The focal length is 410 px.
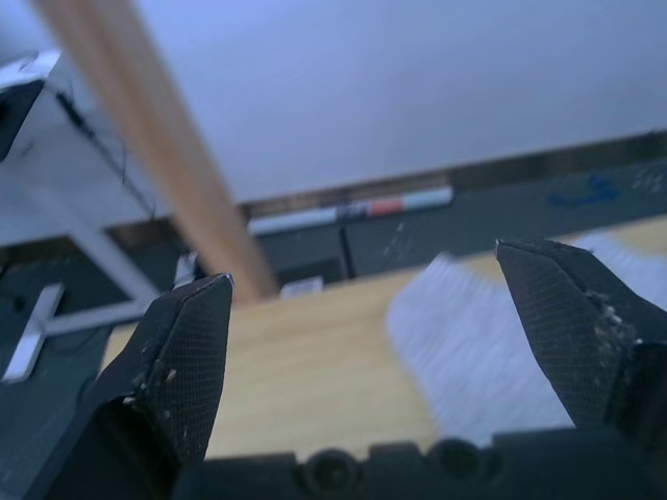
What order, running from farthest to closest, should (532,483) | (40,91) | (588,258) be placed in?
1. (40,91)
2. (588,258)
3. (532,483)

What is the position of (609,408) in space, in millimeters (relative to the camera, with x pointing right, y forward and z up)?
(44, 66, -26)

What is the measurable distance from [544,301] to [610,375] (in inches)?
0.83

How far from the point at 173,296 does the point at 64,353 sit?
131.5cm

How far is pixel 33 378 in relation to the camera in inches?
43.37

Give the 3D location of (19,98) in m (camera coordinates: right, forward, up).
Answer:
(-0.549, 0.700, 0.260)

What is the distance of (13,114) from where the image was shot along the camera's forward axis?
2.172 feet

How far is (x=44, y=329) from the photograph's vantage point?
116.2cm

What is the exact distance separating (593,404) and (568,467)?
0.093 ft

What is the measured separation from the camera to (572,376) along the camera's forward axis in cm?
7.5

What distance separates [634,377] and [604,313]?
1.0 cm

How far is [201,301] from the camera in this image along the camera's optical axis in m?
0.086

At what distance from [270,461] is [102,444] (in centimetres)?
2.7

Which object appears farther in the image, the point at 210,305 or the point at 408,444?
the point at 210,305

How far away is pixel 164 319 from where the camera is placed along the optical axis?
7.4 centimetres

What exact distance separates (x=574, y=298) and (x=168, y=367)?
71 millimetres

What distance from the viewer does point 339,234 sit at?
3.898 ft

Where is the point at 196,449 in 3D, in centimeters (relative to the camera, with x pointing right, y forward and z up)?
(-2.5, 7.4, -3.6)

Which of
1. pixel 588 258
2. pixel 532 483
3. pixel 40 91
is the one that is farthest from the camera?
pixel 40 91

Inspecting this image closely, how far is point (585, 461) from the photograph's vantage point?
0.047 metres

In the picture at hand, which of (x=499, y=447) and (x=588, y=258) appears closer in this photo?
(x=499, y=447)

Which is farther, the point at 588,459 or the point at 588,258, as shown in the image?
the point at 588,258

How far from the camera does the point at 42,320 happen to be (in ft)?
3.853
